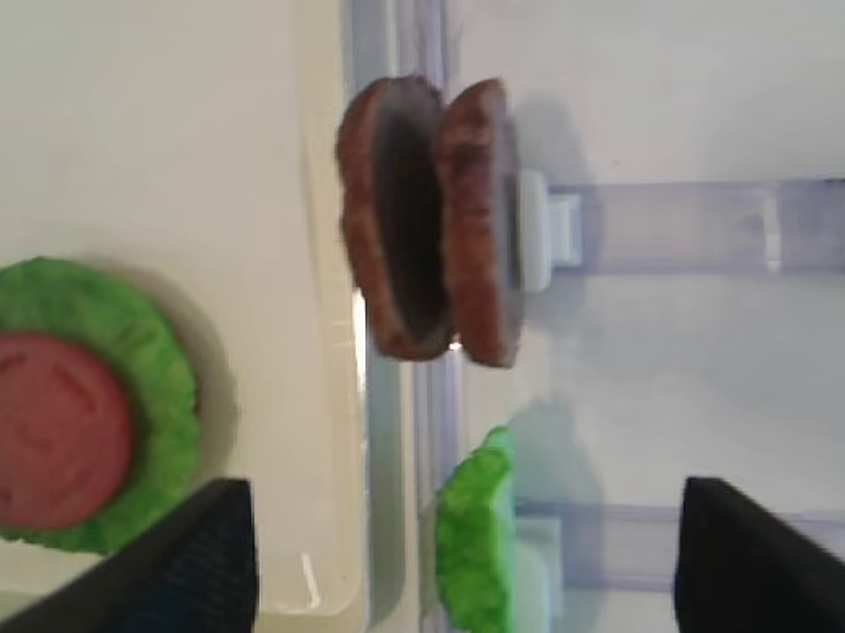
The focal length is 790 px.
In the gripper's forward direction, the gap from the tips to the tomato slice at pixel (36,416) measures 0.177 metres.
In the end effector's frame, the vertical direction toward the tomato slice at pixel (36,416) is down.
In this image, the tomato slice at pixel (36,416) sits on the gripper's left.
